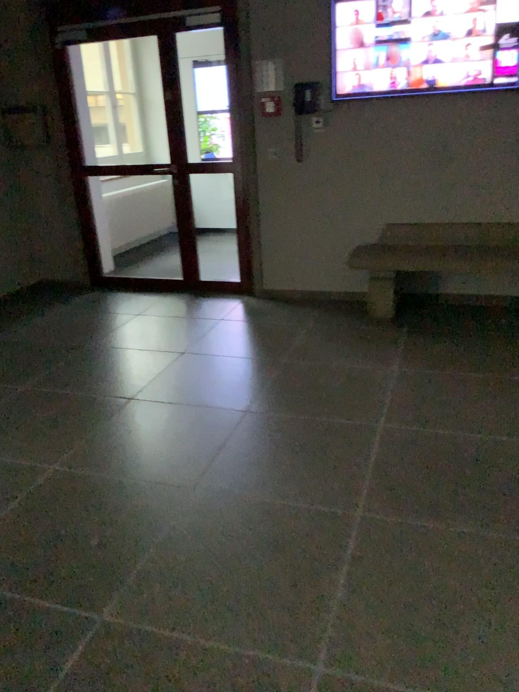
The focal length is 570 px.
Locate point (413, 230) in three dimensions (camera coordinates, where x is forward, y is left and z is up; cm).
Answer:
(425, -115, 81)

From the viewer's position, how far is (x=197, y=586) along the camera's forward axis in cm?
187

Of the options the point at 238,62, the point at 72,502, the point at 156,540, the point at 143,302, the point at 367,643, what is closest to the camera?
the point at 367,643

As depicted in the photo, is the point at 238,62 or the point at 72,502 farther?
the point at 238,62

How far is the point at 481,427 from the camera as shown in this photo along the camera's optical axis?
2.66 metres

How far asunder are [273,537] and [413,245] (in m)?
2.71

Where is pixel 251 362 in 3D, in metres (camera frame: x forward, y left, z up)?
(3.58, 0.04, -0.15)

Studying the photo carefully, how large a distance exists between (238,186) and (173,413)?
7.75 ft

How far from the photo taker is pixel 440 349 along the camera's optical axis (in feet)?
11.7

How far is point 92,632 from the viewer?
1726mm

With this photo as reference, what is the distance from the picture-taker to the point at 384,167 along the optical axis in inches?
166

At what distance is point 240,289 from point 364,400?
87.4 inches

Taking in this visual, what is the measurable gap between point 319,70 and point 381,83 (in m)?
0.46

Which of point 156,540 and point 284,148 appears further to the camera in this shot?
point 284,148

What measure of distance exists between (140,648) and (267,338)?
2.50m

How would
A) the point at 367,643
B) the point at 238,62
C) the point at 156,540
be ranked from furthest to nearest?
the point at 238,62, the point at 156,540, the point at 367,643

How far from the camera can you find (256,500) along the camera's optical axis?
2.29 meters

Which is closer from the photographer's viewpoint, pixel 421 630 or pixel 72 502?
pixel 421 630

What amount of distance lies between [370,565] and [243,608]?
0.45 m

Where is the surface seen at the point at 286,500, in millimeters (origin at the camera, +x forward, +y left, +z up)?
(2275, -112, -641)

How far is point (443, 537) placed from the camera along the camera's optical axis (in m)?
2.01

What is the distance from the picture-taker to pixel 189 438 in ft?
9.09

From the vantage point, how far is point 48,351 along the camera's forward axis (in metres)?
3.96
